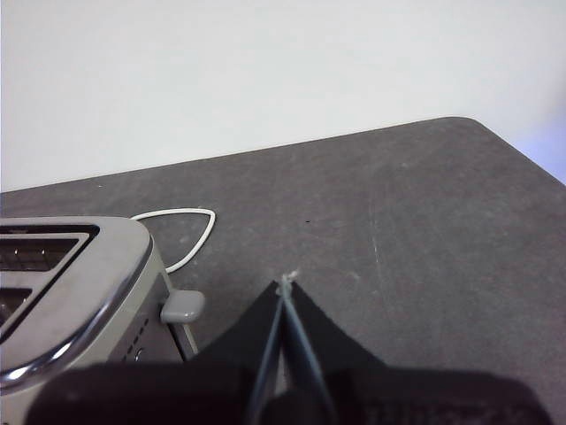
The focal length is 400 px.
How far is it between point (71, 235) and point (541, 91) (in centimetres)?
86.9

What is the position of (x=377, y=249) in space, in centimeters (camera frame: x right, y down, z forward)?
(11.2, 4.9, 51.3)

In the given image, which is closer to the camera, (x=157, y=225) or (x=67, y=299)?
(x=67, y=299)

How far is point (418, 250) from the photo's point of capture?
19.68 inches

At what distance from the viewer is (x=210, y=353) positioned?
8.3 cm

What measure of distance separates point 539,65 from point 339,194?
1.619ft

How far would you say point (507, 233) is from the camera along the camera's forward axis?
0.503 metres

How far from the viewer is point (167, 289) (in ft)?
1.014

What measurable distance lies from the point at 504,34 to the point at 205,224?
634 millimetres

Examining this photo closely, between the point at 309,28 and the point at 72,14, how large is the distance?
39.2 centimetres

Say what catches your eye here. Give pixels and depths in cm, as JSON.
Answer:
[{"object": "button", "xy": [182, 306], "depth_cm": 29.5}]

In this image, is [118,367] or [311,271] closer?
[118,367]

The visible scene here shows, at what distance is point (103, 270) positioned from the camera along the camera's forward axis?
26.3cm

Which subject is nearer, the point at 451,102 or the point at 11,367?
the point at 11,367

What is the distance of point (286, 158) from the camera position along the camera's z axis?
30.05 inches

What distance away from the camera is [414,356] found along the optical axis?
38.1cm

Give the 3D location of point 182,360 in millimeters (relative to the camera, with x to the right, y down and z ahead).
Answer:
(-88, 122, 327)

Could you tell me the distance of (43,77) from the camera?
0.703 m
